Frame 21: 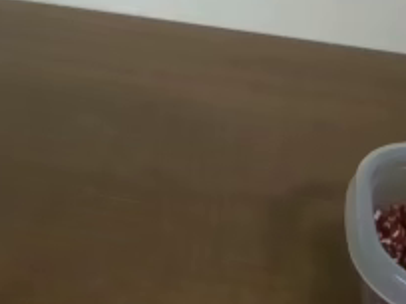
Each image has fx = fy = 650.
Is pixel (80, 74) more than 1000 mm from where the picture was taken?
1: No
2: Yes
1
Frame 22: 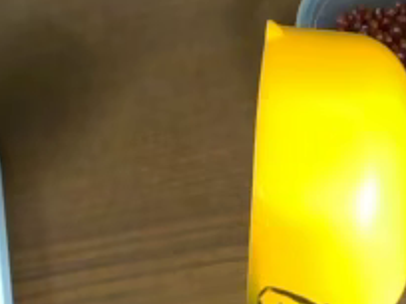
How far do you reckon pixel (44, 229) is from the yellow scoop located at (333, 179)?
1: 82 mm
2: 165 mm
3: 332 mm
3
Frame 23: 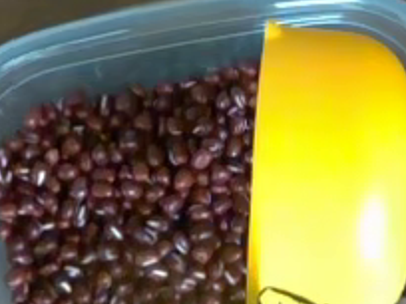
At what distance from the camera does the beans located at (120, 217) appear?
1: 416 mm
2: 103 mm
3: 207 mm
3
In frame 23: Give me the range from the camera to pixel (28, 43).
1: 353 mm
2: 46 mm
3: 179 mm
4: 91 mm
3
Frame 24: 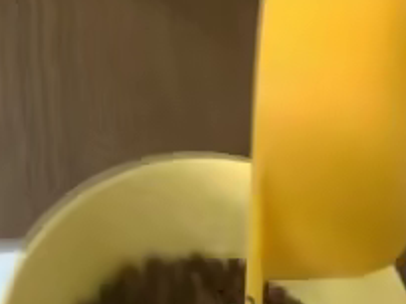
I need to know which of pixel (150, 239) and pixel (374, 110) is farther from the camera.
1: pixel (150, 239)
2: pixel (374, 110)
1
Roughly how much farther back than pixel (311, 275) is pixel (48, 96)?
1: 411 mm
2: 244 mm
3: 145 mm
2
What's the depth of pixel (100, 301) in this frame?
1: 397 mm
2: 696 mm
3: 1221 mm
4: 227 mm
4
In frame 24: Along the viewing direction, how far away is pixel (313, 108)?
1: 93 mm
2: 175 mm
1
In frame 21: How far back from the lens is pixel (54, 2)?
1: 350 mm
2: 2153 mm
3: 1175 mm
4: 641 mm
4
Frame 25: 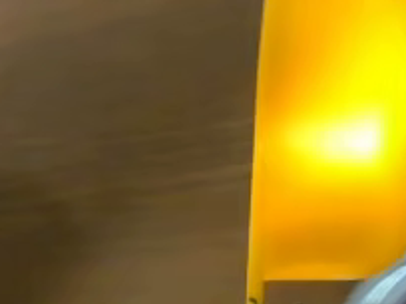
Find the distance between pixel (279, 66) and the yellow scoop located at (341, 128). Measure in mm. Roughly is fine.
13 mm
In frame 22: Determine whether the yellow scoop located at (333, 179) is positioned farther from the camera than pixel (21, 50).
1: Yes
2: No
2
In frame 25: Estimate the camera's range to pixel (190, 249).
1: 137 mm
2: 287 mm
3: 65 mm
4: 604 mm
2
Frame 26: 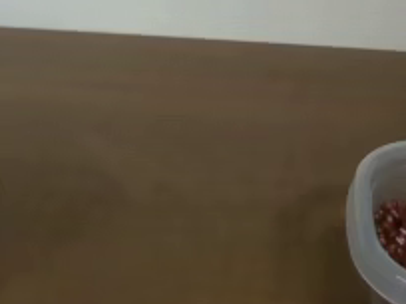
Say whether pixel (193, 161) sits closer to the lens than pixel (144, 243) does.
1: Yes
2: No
2
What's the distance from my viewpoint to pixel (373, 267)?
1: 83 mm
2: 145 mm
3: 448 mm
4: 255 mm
4
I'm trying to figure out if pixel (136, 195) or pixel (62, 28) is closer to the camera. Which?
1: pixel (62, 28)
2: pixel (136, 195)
2
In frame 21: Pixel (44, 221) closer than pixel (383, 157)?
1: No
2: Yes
1
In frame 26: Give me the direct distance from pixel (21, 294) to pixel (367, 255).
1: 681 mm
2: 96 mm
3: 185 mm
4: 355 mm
3
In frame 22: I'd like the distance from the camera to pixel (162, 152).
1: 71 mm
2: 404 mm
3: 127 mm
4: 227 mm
2
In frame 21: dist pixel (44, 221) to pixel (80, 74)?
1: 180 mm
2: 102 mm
1
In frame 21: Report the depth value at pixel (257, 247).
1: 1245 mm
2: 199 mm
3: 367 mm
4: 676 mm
3
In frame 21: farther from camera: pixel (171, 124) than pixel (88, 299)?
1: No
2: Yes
2
